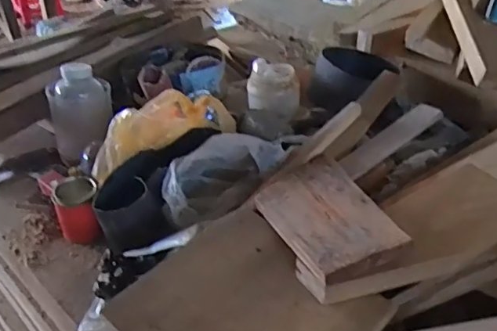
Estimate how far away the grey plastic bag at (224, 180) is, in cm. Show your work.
Edges: (171, 222), (305, 136)
True span ≈ 25.8 cm
Span in pixels = √((305 − 171)² + (222 − 136)²) = 159 px
Focal length ≈ 510 px
Distance from the camera = focal length × true span ÷ span in pixels = 510 × 25.8 ÷ 159 = 82.8 cm
